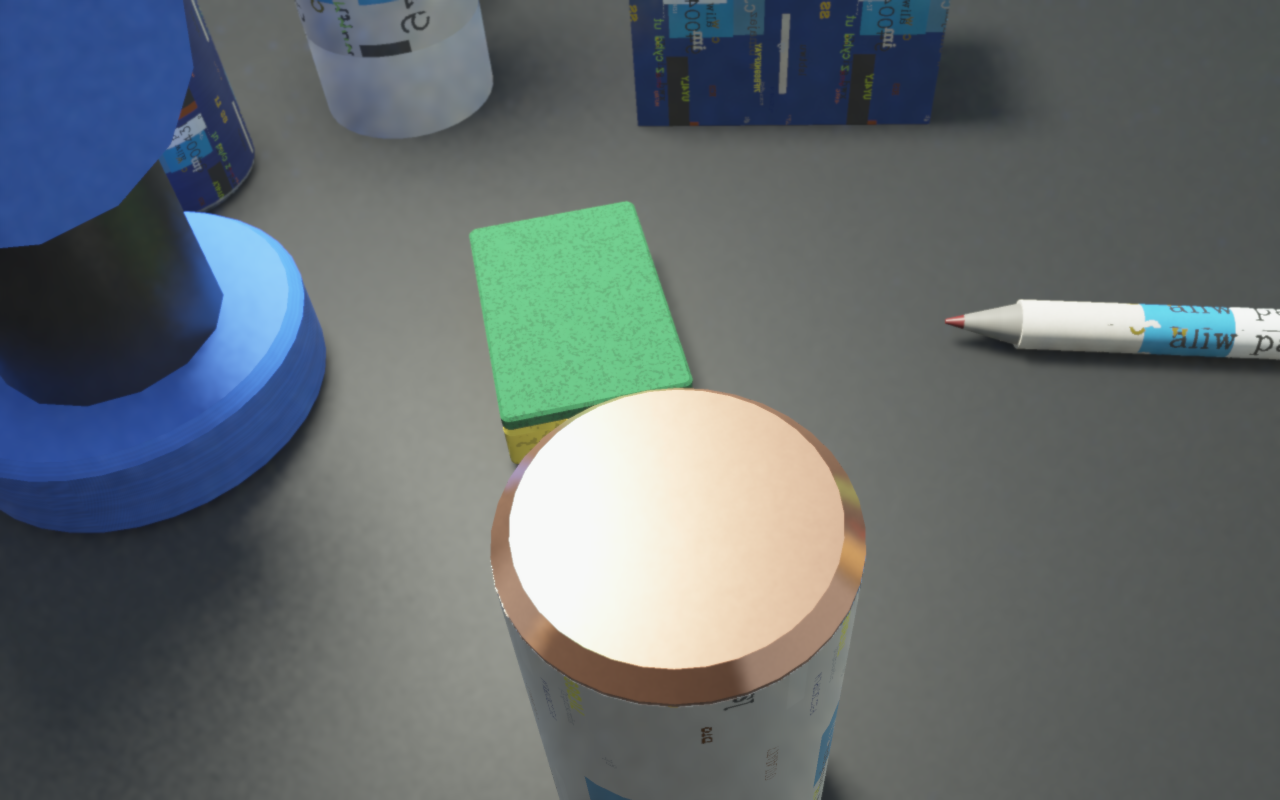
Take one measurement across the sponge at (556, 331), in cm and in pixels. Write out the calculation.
True span: about 6.1 cm
Edge pixels: (489, 348), (667, 305)
Span in pixels = sqrt((667 - 489)^2 + (348 - 305)^2) = 183 px
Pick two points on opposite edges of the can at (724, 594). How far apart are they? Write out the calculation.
True span: about 6.0 cm
Edge pixels: (497, 594), (858, 594)
Span in pixels = 858 - 497 = 361 px
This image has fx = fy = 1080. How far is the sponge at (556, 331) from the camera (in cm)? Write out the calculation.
Distance from the camera = focal length * true span / span in pixels = 1080 * 6.1 / 183 = 36.0 cm
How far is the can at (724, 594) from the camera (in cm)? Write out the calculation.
Distance from the camera = focal length * true span / span in pixels = 1080 * 6.0 / 361 = 18.0 cm
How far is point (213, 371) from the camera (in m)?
0.338
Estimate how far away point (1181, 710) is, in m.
0.285
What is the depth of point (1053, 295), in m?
0.388
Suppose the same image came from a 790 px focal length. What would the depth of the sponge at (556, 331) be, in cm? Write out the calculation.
Distance from the camera = focal length * true span / span in pixels = 790 * 6.1 / 183 = 26.3 cm
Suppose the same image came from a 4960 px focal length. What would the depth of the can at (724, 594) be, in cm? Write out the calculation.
Distance from the camera = focal length * true span / span in pixels = 4960 * 6.0 / 361 = 82.4 cm
